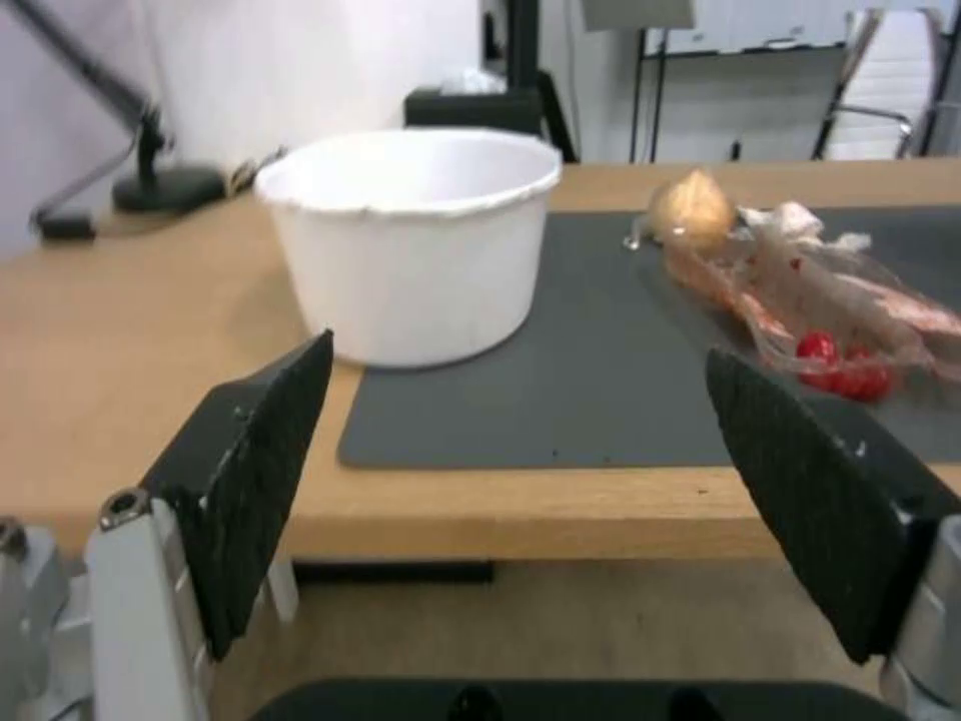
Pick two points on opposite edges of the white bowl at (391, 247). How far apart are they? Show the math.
Physical size ~ 18.5 cm
Edge pixels: (281, 247), (541, 247)
Size in the image = 541 - 281 = 260 px
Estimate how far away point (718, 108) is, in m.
2.840
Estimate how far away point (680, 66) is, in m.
2.759
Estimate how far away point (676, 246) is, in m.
0.466
